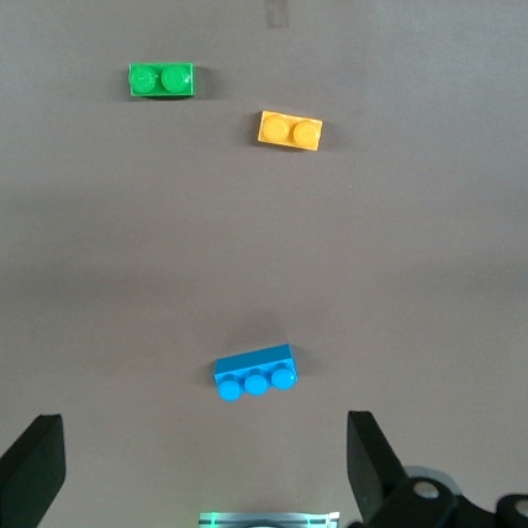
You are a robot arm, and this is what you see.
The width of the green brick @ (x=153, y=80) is 3.3 centimeters.
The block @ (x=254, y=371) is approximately 5.3 centimeters in width.
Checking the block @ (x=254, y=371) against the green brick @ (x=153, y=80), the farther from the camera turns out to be the block.
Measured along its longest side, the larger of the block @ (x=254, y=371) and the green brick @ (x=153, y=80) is the block.
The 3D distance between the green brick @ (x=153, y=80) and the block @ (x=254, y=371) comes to 33.7 centimeters.
